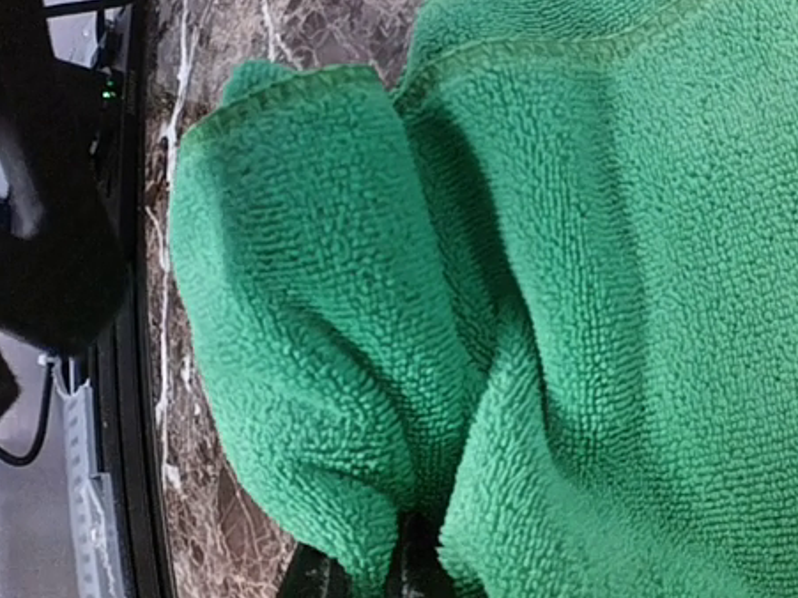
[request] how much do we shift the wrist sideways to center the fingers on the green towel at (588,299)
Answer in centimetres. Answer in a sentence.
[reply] The horizontal offset in the image from the tool tip to the green towel at (588,299) is 3.1 centimetres to the right.
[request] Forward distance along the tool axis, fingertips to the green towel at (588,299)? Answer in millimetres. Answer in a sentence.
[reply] The approach-axis offset between the TCP and the green towel at (588,299) is 7 millimetres.
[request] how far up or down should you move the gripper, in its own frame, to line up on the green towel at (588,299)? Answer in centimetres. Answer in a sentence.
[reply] The gripper's vertical error to the green towel at (588,299), expressed in its own frame, is 4.4 centimetres up.
